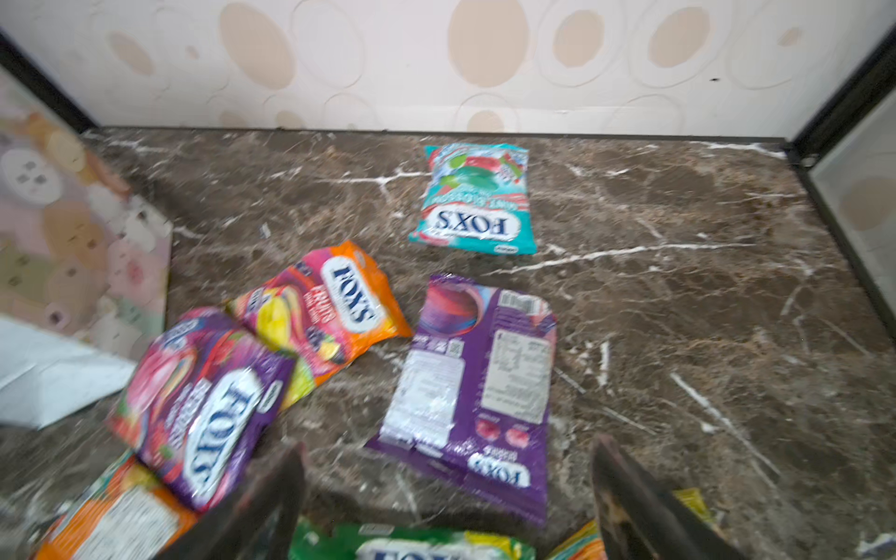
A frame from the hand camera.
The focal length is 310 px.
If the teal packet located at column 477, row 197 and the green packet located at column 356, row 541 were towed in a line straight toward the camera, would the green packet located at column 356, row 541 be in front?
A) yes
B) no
A

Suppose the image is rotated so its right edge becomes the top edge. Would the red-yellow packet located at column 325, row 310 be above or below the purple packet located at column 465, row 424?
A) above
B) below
B

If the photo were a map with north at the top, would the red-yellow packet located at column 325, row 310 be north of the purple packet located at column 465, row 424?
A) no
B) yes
B

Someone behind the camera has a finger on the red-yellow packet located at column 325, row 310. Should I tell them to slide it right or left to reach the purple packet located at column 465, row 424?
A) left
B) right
B

